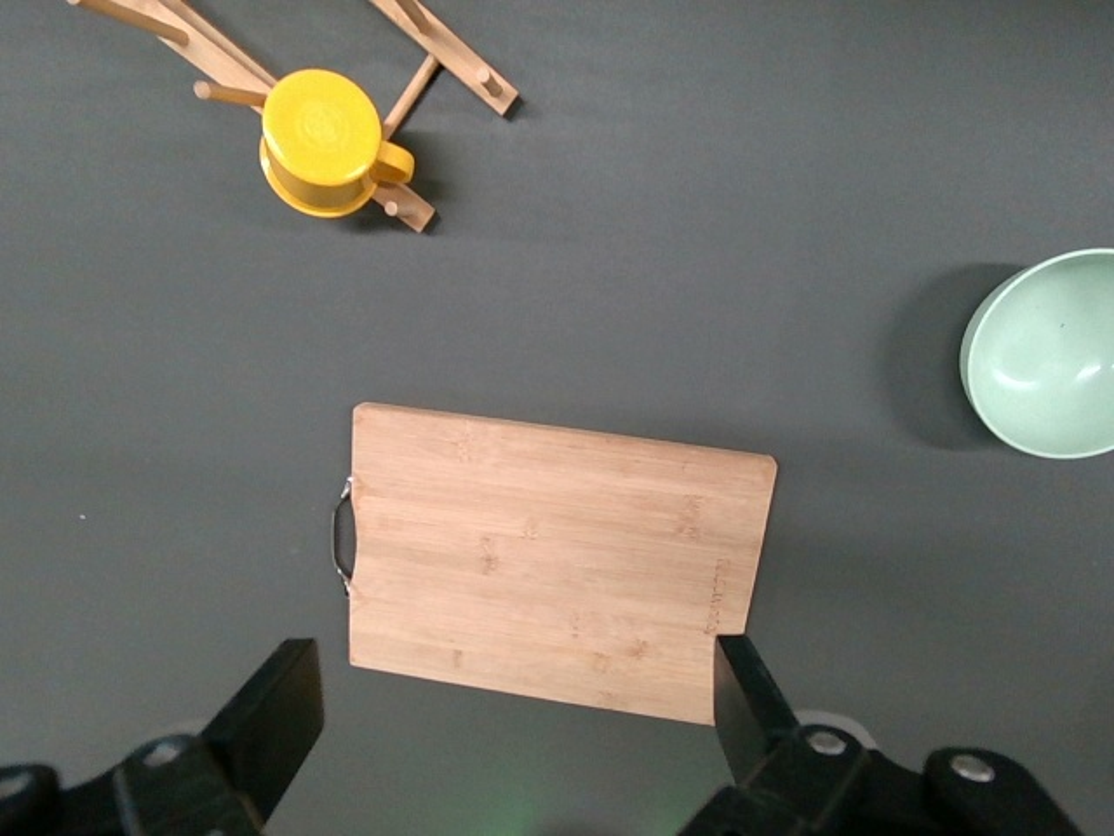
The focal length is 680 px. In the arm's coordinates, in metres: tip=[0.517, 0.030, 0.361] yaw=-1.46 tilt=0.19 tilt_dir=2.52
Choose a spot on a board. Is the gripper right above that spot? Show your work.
Board: pixel (575, 566)
Spot straight below the gripper: (608, 398)
Error right in the picture ≈ -0.027 m
Error up in the picture ≈ -0.137 m
Picture right, in the arm's axes = (cos(yaw), sin(yaw)) = (cos(-1.46), sin(-1.46)) = (0.111, -0.994)
Picture up, in the arm's axes = (-sin(yaw), cos(yaw)) = (0.994, 0.111)
Move = error right * picture right + error up * picture up = -0.027 * (0.111, -0.994) + (-0.137) * (0.994, 0.111) = (-0.139, 0.012) m
New position = tip + move = (0.517, 0.030) + (-0.139, 0.012) = (0.378, 0.042) m
Length of the move = sqrt((-0.139)^2 + 0.012^2) = 0.140 m
Lined up (within 0.02 m)? 0.140 >= 0.02, so no
